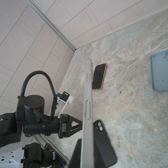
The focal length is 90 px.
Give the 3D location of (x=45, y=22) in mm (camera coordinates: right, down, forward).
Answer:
(-298, -442, 767)

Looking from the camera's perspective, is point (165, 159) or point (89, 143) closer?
point (89, 143)

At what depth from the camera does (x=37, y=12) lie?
710 mm

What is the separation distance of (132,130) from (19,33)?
0.825 meters

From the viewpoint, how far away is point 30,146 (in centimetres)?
38.8

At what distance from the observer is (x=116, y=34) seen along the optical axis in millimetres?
597

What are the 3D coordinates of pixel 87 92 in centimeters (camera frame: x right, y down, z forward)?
(0.3, 0.8, 9.2)

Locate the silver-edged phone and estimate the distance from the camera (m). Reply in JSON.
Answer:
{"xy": [88, 101], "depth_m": 0.083}

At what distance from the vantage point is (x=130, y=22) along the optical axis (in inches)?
22.19

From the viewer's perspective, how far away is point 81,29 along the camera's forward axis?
0.736 meters

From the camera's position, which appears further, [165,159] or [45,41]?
[45,41]

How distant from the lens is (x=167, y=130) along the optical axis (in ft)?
0.814

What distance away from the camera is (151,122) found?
0.911 feet

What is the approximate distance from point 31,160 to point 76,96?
0.336 metres

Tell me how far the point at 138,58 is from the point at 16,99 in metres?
0.744

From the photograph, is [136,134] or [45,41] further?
[45,41]

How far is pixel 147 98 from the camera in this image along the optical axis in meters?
0.317

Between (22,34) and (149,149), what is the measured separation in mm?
876
